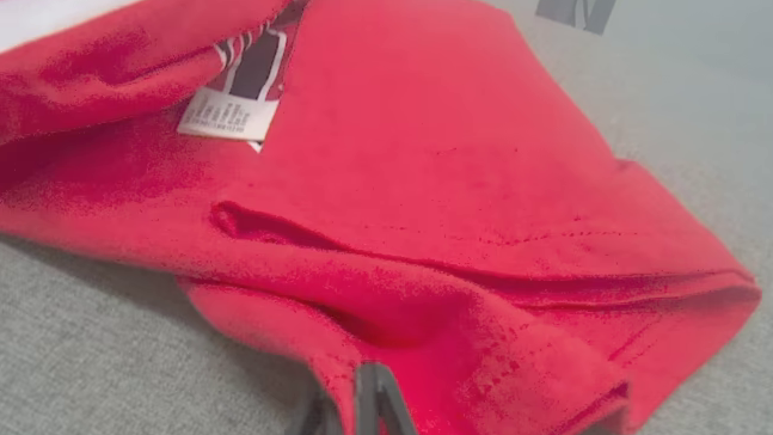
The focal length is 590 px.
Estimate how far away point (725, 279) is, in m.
0.151
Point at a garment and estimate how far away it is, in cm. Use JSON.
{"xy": [434, 239], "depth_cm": 15.2}
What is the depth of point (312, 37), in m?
0.203
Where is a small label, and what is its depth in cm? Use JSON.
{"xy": [227, 116], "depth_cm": 18.4}
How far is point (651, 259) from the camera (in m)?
0.150
